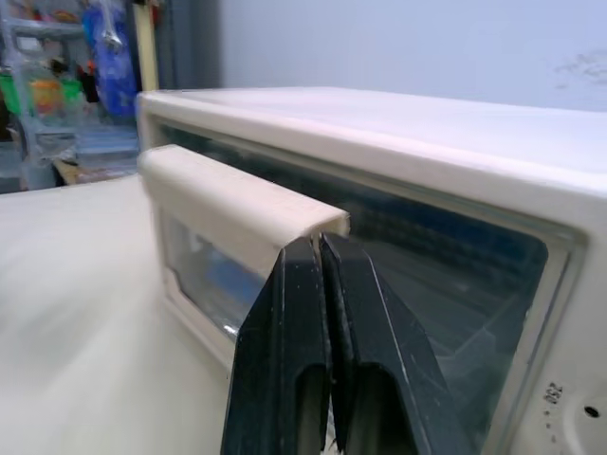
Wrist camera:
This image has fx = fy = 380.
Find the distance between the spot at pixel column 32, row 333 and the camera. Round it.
about 0.31 metres
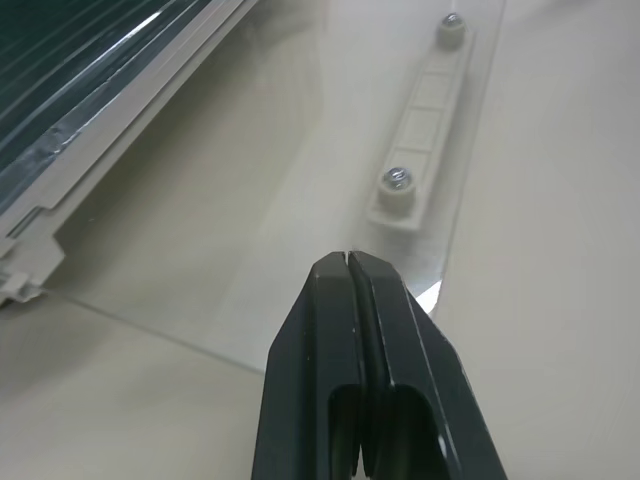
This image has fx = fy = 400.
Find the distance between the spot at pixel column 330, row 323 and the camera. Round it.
about 0.07 metres
